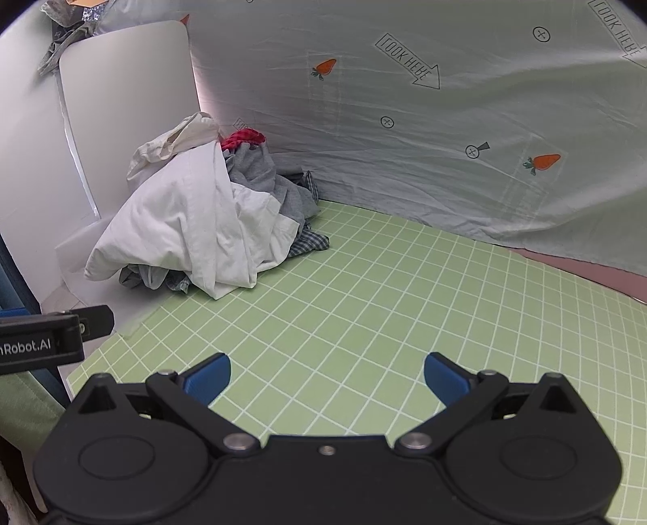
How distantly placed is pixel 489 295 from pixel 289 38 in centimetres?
64.8

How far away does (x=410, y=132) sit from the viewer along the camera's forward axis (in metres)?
0.546

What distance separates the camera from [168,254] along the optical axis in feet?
1.519

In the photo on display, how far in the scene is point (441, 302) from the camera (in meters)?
0.421

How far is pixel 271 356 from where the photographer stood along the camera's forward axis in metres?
0.358

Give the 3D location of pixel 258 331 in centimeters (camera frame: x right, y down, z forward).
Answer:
(-9.5, 6.9, 39.1)

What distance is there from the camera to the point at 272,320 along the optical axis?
0.406 m

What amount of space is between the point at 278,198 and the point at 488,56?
46.4cm

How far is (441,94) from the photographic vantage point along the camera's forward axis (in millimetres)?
456

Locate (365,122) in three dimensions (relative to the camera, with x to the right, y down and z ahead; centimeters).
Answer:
(7.7, -33.6, 58.7)

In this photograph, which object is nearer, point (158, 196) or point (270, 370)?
point (270, 370)

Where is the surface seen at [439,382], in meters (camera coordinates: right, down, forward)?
(0.042, 0.039, 0.106)

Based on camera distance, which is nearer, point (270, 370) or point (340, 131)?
point (270, 370)

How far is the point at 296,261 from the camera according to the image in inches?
20.38

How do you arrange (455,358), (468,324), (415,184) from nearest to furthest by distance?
(455,358)
(468,324)
(415,184)

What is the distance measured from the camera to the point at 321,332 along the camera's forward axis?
0.386 meters

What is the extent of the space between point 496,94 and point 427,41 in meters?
0.154

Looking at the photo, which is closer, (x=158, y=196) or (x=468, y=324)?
(x=468, y=324)

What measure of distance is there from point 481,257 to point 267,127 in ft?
2.007

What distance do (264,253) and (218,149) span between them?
0.230m

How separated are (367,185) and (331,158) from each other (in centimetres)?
11.5

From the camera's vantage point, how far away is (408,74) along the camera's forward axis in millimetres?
461

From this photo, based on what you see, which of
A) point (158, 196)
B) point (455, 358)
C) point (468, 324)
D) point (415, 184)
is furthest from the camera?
point (415, 184)
